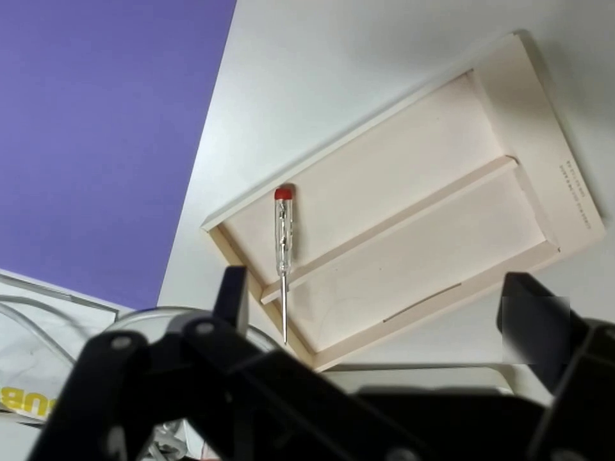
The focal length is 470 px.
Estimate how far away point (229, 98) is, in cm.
38.9
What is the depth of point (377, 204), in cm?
41.2
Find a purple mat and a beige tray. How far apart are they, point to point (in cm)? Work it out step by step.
Purple mat: at (49, 134), depth ≈ 40.6 cm
Beige tray: at (552, 140), depth ≈ 36.0 cm
Gap across the image ≈ 40.9 cm
Depth gap = 40.6 - 36.0 = 4.6 cm
Straight-line distance = sqrt(gap across the image^2 + depth gap^2) = sqrt(40.9^2 + 4.6^2) = 41.2 cm
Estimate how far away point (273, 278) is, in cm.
44.3
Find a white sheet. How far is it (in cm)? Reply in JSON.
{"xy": [13, 358], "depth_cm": 49.1}
